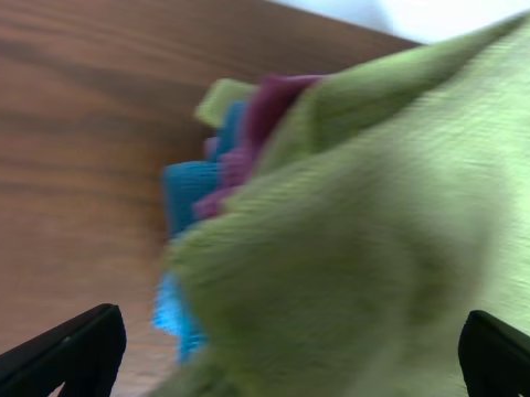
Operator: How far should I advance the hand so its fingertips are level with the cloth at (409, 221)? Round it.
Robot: 2 cm
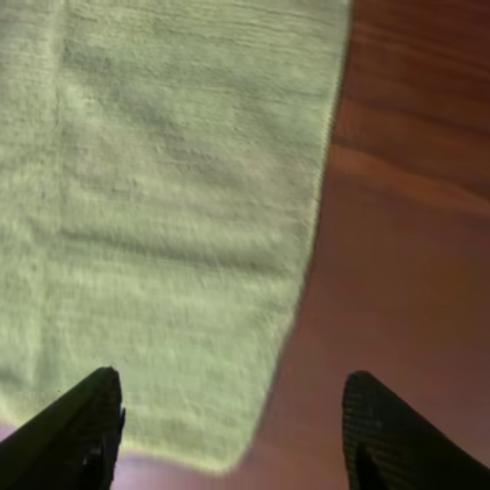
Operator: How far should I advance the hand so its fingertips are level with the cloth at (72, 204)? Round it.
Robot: 18 cm
